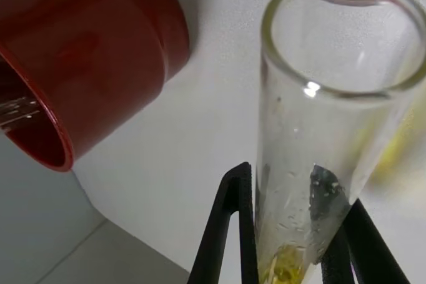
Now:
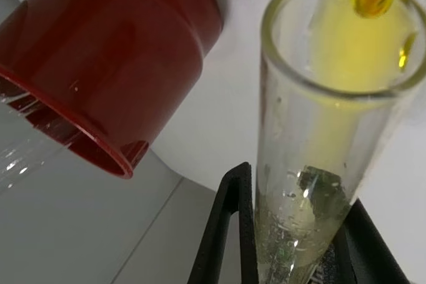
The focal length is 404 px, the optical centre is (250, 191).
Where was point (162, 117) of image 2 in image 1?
[115, 118]
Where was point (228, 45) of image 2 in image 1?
[188, 80]
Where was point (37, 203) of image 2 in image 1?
out of view
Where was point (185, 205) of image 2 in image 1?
[101, 250]
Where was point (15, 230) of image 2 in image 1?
out of view
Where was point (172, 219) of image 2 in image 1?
[83, 262]
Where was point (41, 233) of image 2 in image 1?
out of view
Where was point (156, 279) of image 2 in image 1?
out of view
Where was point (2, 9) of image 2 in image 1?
out of view
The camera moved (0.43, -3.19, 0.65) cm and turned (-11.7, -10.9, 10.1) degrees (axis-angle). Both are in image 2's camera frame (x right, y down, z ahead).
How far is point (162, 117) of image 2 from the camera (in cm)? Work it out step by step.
Match in image 1: (115, 118)
Lens distortion: small
Without the rotation = (115, 118) rotated by (11.7, 10.9, -10.1) degrees = (173, 53)
Shift in y = 53 - 117 = -64 px
Pixels from centre = 53 - 191 = -138 px
Depth = (focal length * move down - pixels from centre * move ahead) / shift = (404 * (-3.19) - (-138) * 0.65) / (-64) = (-1288.76 - (-89.7)) / (-64) = -1199.06 / (-64) = 18.7 cm
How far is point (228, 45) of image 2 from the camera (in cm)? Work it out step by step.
Match in image 1: (188, 80)
Lens distortion: small
Without the rotation = (188, 80) rotated by (11.7, 10.9, -10.1) degrees = (236, -6)
Shift in y = -6 - 45 = -51 px
Pixels from centre = -6 - 191 = -197 px
Depth = (focal length * move down - pixels from centre * move ahead) / shift = (404 * (-3.19) - (-197) * 0.65) / (-51) = (-1288.76 - (-128.05)) / (-51) = -1160.71 / (-51) = 22.8 cm
